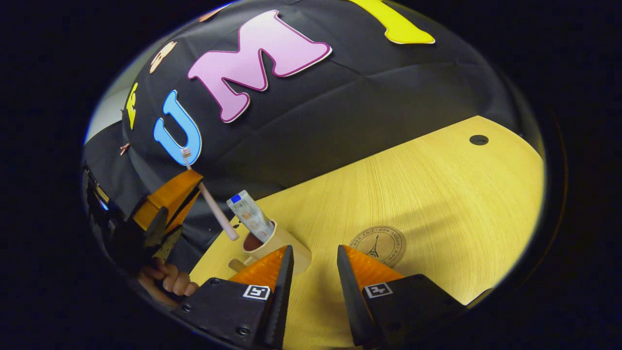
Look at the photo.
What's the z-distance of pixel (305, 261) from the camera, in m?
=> 0.215m.
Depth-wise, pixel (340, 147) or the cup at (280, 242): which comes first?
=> The cup at (280, 242).
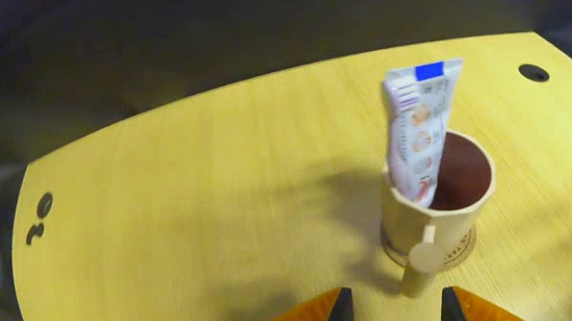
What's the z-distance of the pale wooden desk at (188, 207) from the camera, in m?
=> 0.342m.
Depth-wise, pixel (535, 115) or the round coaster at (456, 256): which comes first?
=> The round coaster at (456, 256).
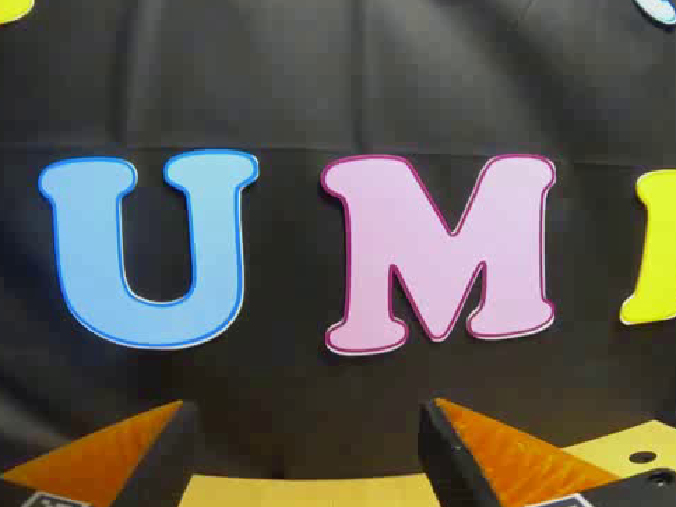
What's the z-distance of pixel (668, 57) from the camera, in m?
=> 0.583m.
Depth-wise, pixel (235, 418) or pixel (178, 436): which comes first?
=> Pixel (178, 436).
